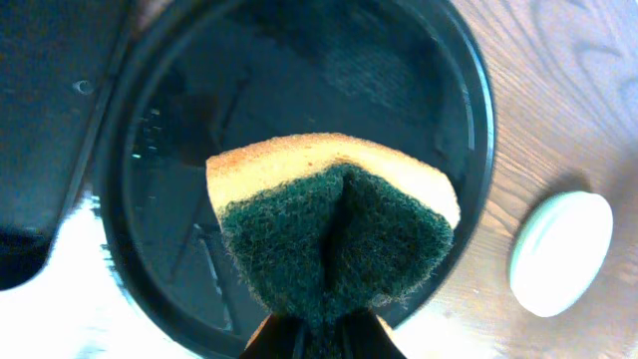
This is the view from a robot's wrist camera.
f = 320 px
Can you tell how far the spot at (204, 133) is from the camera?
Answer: Estimated at 9.2 in.
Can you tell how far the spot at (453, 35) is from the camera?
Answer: Estimated at 11.3 in.
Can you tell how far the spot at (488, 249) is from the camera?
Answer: Estimated at 16.8 in.
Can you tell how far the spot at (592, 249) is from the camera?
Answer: Estimated at 19.4 in.
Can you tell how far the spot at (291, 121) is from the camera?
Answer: Estimated at 10.3 in.
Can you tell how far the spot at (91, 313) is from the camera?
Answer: Estimated at 9.4 in.
